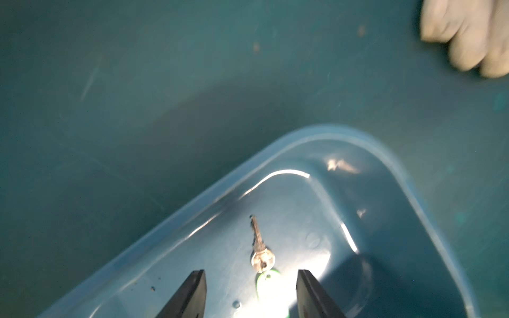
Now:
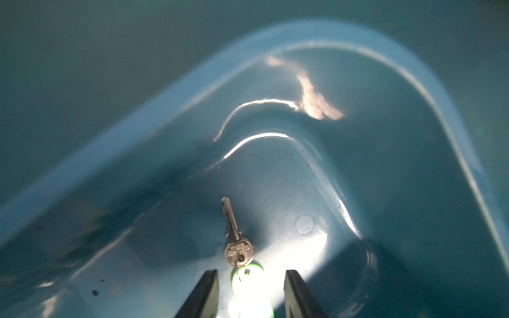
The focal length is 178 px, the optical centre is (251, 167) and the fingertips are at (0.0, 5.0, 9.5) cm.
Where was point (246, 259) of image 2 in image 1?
[268, 266]
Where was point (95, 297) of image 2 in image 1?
[153, 292]
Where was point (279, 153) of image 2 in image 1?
[294, 185]
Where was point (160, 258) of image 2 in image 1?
[203, 263]
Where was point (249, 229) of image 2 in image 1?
[270, 242]
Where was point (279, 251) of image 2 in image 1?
[293, 260]
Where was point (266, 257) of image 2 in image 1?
[283, 265]
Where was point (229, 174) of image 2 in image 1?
[256, 199]
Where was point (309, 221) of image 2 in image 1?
[316, 237]
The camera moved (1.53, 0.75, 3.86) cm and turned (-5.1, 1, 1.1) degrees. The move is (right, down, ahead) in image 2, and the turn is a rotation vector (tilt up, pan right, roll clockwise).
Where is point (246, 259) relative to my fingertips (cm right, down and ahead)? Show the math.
Match in image 1: (268, 266)
Lens distortion: small
With the camera's turn undone = (268, 266) rotated by (5.1, -1, -1.1) degrees = (266, 246)
Shift in x = 266 - 246 = 20 px
Pixels from centre = 266 - 251 = 15 px
Depth = (focal length · move right - pixels from centre · move ahead) / shift = (178 · 1.53 - 15 · 3.86) / 20 = (272.34 - 57.9) / 20 = 214.44 / 20 = 10.7 cm
Right of the camera ≈ -0.3 cm
Down from the camera ≈ 5.2 cm
From the fingertips = (right, down, depth) - fingertips = (-0.3, 5.2, 10.7) - (0.0, 5.0, 9.5) = (-0.3, 0.2, 1.2) cm
Between the fingers? maybe
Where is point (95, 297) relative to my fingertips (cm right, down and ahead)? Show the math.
Match in image 1: (153, 292)
Lens distortion: small
With the camera's turn undone = (153, 292) rotated by (5.1, -1, -1.1) degrees = (157, 272)
Shift in x = 157 - 95 = 62 px
Pixels from centre = 157 - 251 = -94 px
Depth = (focal length · move right - pixels from centre · move ahead) / shift = (178 · 1.53 - (-94) · 3.86) / 62 = (272.34 - (-362.84)) / 62 = 635.18 / 62 = 10.2 cm
Right of the camera ≈ -9.0 cm
Down from the camera ≈ 7.0 cm
From the fingertips = (right, down, depth) - fingertips = (-9.0, 7.0, 10.2) - (0.0, 5.0, 9.5) = (-9.0, 2.0, 0.7) cm
Between the fingers? no
